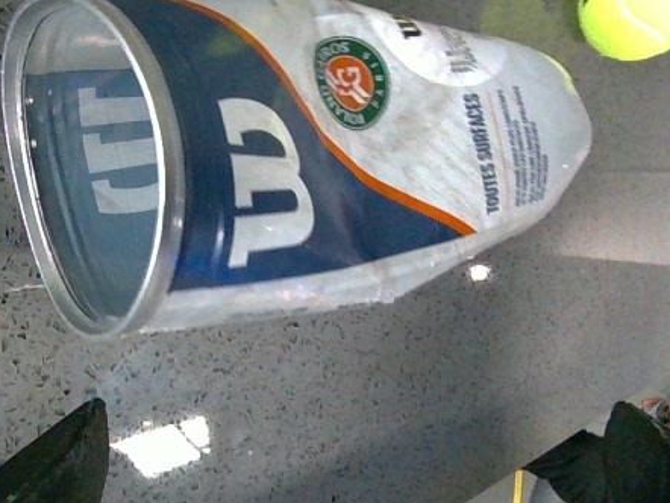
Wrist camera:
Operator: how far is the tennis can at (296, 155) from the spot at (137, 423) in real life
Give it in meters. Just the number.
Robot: 0.112
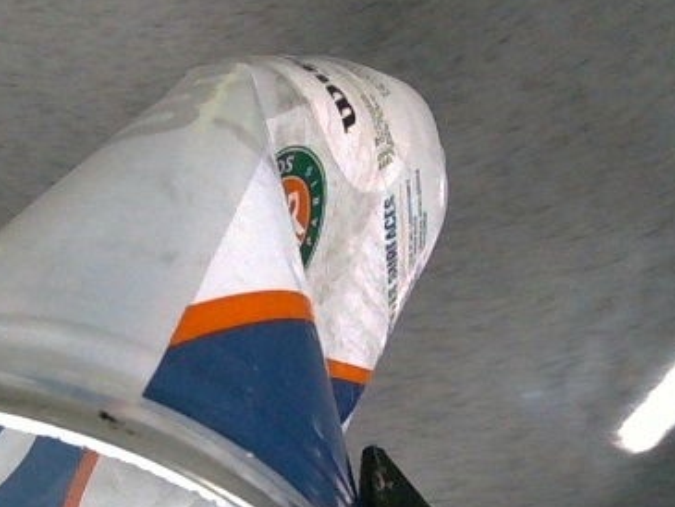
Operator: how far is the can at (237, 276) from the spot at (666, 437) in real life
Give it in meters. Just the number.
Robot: 0.335
